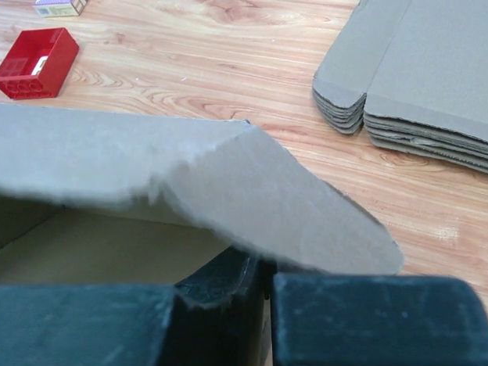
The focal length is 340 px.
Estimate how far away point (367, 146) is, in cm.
33.9
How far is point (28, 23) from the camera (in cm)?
52.0
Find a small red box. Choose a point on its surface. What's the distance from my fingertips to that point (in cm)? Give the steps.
Where the fingertips would meet: at (268, 226), depth: about 14.9 cm
Small red box: at (37, 85), depth: about 41.5 cm
Ahead = object depth - fingertip depth = 41.5 - 14.9 = 26.6 cm
Right of the fingertips: about -30.0 cm
Down from the fingertips: about -14.3 cm
Straight-line distance = sqrt(ahead^2 + right^2 + down^2) = sqrt(26.6^2 + (-30.0)^2 + (-14.3)^2) = 42.6 cm
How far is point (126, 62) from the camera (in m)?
0.449
